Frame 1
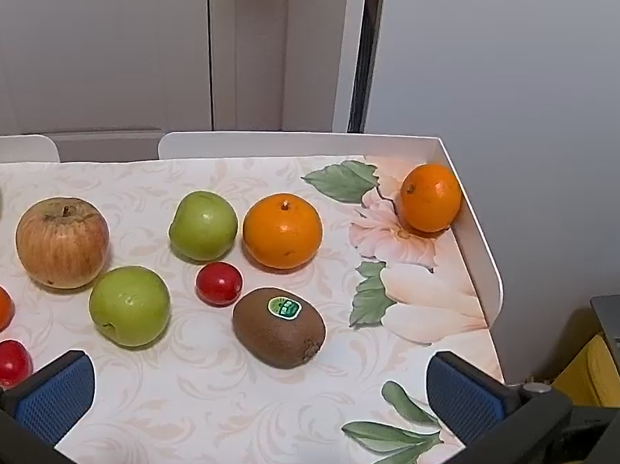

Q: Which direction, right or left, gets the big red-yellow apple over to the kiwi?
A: right
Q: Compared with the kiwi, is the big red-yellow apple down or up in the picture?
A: up
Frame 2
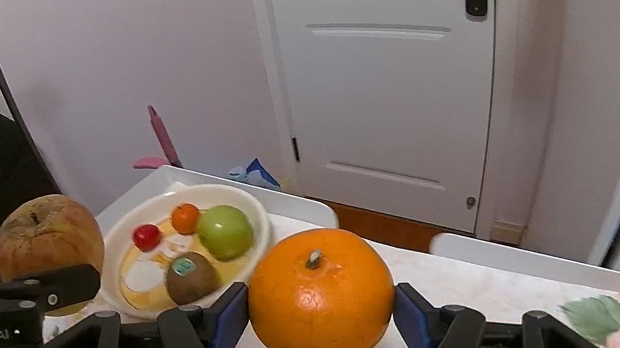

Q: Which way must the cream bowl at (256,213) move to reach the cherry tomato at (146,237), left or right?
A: left
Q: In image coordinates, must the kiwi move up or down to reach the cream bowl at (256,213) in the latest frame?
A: up
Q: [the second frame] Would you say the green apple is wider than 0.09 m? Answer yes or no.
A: no
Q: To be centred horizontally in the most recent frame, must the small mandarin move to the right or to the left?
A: right
